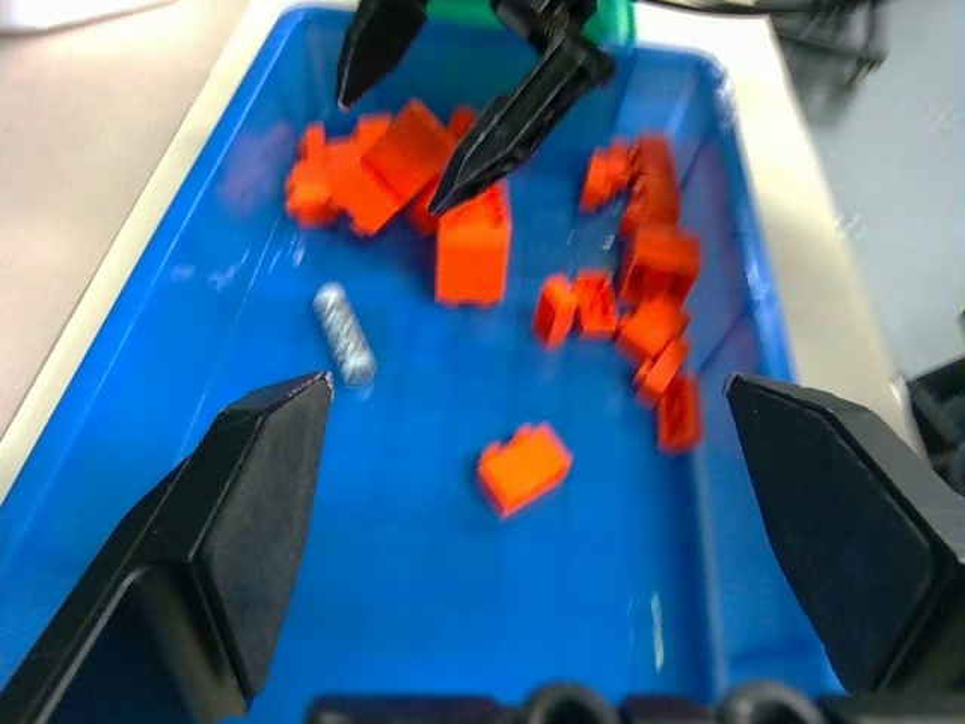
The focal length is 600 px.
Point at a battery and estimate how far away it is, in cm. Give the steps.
Pixel: (343, 334)
Edges: (327, 342), (361, 328)
Size in the image = √((361 − 327)² + (342 − 328)²) = 37 px
Actual size ≈ 1.5 cm
Depth = focal length × actual size ÷ size in the image = 600 × 1.5 ÷ 37 = 24.3 cm
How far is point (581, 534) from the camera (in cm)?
21.8
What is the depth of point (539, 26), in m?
0.23
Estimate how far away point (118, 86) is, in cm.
34.5
